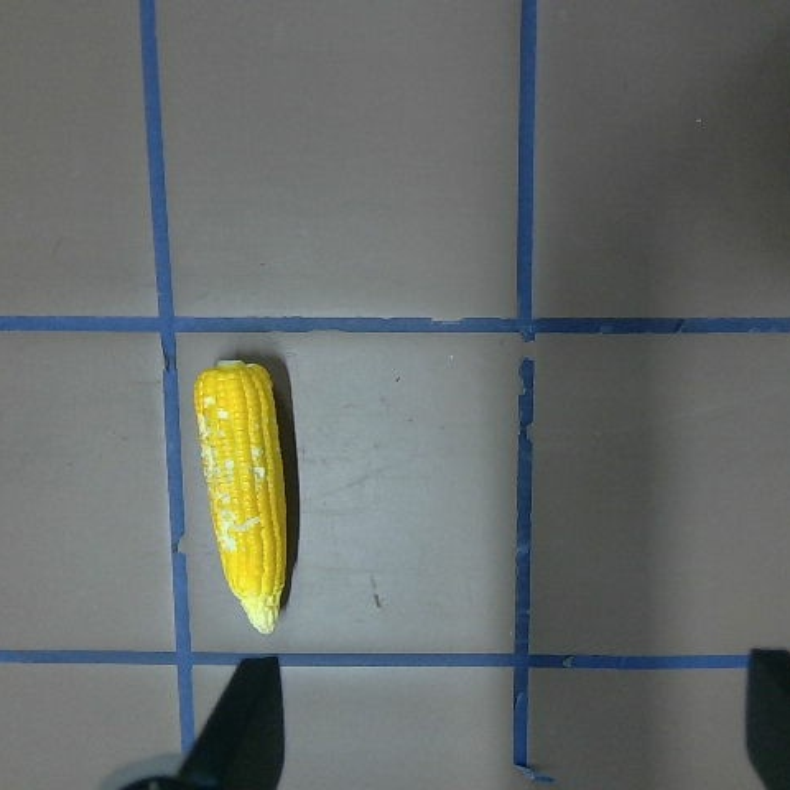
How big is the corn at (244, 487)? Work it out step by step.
True size ≈ 18.4 cm
Edges: (230, 360), (262, 633)
Size in the image = √((262 - 230)² + (633 - 360)²) = 275 px
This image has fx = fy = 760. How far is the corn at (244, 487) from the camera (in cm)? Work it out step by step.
Depth = focal length · true size / size in the image = 760 · 18.4 / 275 = 50.9 cm
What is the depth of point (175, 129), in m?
0.487
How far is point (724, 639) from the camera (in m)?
0.539
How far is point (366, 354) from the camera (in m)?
0.510
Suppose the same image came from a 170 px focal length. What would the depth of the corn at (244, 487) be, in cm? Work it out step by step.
Depth = focal length · true size / size in the image = 170 · 18.4 / 275 = 11.4 cm
